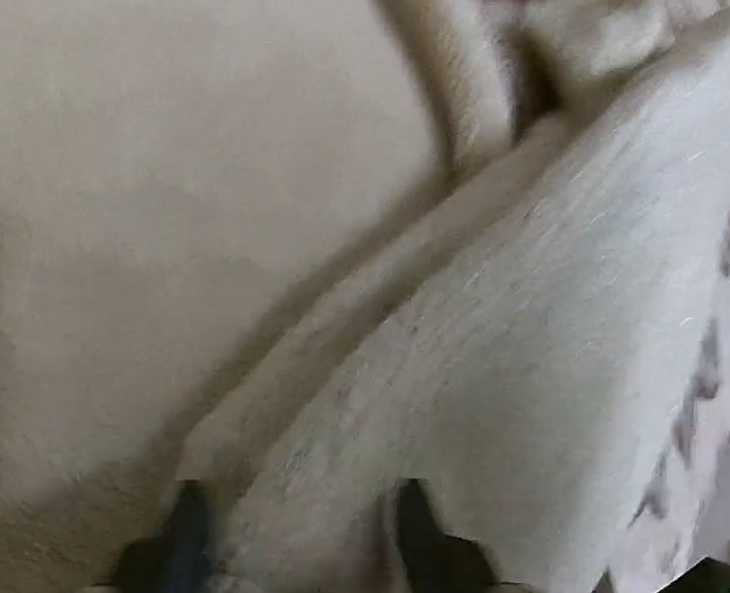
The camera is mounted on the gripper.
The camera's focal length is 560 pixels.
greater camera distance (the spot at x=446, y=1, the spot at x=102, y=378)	The spot at x=446, y=1.
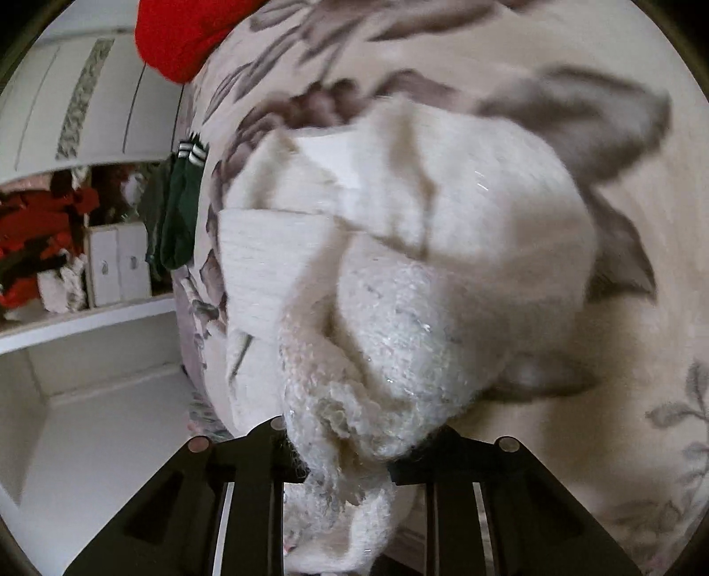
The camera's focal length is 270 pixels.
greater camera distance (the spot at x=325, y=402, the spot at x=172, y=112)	The spot at x=172, y=112.
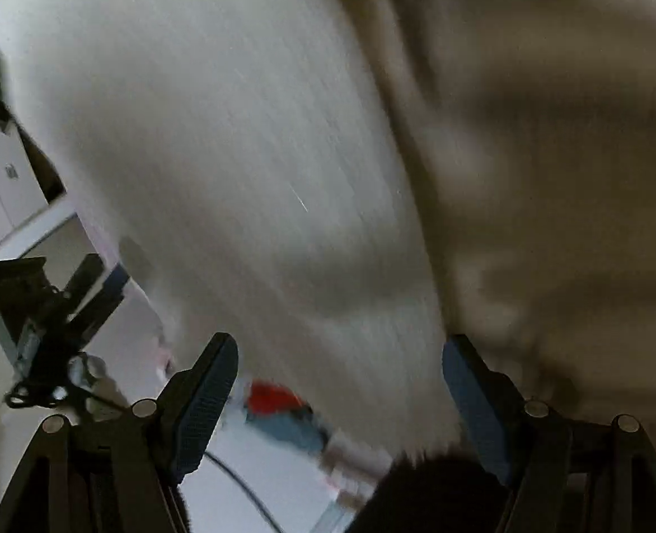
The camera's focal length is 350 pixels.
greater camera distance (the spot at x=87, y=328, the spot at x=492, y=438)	The spot at x=87, y=328.
